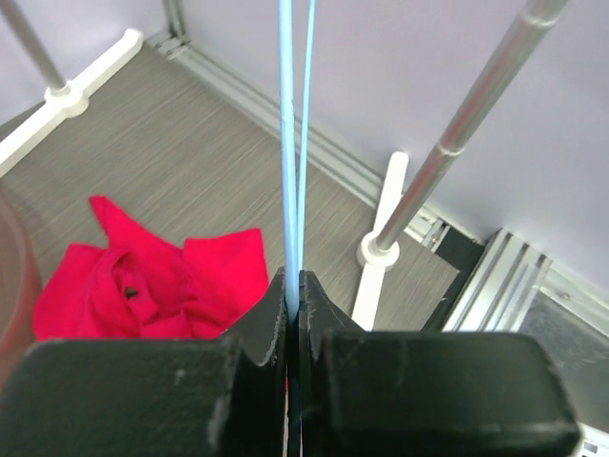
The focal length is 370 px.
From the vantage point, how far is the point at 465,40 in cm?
43.3

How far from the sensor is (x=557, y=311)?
21.60 inches

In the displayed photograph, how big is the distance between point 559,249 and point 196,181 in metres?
0.569

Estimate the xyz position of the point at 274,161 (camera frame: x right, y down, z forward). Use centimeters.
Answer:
(-5.1, -11.4, 61.7)

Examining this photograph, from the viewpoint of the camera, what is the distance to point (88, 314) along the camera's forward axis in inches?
16.17

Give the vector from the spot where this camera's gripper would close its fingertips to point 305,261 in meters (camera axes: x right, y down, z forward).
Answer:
(0.004, 0.027, 0.398)

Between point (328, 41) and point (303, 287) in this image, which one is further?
point (328, 41)

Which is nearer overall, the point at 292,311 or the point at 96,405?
the point at 96,405

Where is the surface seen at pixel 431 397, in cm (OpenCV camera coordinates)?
(1.1, 1.4, 3.1)

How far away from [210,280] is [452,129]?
1.144 ft

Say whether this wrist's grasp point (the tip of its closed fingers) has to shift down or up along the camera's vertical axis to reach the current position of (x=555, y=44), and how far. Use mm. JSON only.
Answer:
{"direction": "up", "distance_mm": 210}

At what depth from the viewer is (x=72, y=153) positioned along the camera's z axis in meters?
0.584

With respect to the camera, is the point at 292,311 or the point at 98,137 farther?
the point at 98,137

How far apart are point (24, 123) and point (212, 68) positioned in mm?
335

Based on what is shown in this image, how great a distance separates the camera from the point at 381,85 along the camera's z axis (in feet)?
1.829

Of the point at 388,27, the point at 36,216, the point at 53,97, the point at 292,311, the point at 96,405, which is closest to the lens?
the point at 96,405

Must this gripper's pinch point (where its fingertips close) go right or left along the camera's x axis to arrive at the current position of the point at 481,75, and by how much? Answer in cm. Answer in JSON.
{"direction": "right", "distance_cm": 13.0}

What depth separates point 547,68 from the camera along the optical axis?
399 mm

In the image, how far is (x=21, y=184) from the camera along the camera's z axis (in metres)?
0.553

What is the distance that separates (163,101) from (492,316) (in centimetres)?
63.5

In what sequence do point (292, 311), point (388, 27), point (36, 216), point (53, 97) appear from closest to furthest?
point (292, 311)
point (388, 27)
point (36, 216)
point (53, 97)

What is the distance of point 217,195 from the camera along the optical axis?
57.8 cm

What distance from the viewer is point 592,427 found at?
0.483 m

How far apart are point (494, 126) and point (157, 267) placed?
19.20 inches

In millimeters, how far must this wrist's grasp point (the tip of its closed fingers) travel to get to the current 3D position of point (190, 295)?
355

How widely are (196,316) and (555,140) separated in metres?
0.486

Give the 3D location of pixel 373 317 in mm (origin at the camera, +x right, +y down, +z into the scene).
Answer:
(91, 116, 501)
